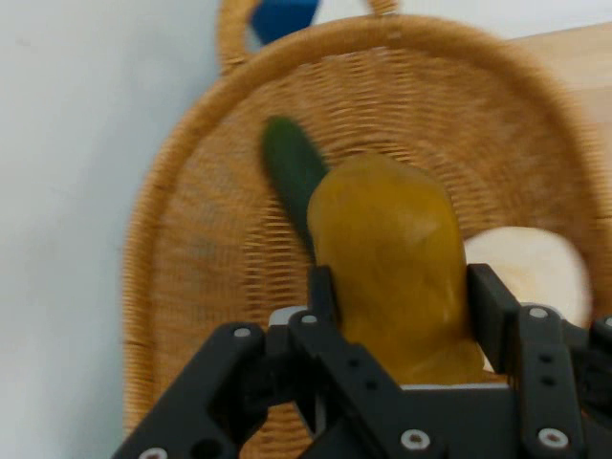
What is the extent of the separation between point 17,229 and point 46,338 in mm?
92

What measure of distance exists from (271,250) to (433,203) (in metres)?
0.200

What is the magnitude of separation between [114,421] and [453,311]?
29.6 centimetres

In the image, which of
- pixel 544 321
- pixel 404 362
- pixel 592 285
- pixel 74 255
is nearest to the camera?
pixel 544 321

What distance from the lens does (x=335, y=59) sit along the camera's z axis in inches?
14.17

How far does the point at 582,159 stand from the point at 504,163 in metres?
0.058

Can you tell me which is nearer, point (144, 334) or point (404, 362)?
point (404, 362)

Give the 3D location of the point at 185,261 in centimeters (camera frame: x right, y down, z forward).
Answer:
(-7.6, 2.1, 36.3)

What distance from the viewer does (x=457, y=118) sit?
1.153ft

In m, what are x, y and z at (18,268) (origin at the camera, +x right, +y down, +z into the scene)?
(-0.218, 0.030, 0.443)

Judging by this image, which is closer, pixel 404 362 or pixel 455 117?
pixel 404 362

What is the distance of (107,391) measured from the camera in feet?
1.308

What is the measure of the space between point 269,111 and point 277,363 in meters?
0.255

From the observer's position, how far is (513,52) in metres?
0.305

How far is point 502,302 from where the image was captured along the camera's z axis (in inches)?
6.30

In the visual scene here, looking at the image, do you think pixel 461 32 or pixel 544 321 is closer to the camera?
pixel 544 321

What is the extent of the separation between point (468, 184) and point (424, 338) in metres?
0.197

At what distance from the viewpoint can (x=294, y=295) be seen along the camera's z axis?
0.363 m

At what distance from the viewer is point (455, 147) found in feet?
1.170

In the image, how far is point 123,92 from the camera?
461 millimetres

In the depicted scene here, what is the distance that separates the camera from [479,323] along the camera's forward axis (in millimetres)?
177

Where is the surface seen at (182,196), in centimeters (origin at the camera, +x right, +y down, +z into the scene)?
(-7.7, -2.0, 36.0)

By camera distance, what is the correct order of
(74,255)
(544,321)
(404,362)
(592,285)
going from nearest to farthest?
(544,321) < (404,362) < (592,285) < (74,255)
